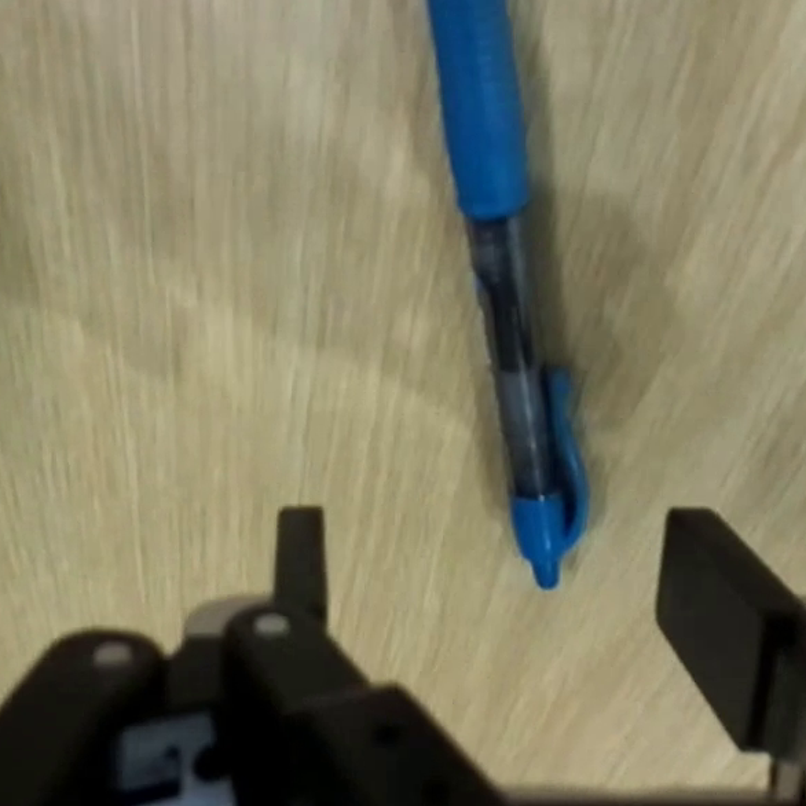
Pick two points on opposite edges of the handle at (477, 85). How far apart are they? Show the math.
Actual span ~ 1.1 cm
Opposite edges: (441, 90), (517, 80)
Span in pixels = sqrt((517 - 441)**2 + (90 - 80)**2) = 77 px
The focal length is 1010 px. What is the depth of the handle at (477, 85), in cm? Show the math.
Distance from the camera = focal length * actual span / span in pixels = 1010 * 1.1 / 77 = 14.4 cm
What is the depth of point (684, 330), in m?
0.170
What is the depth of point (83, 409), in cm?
24.0
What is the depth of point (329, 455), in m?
0.220
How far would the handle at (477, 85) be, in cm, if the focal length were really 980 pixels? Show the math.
Distance from the camera = focal length * actual span / span in pixels = 980 * 1.1 / 77 = 14.0 cm
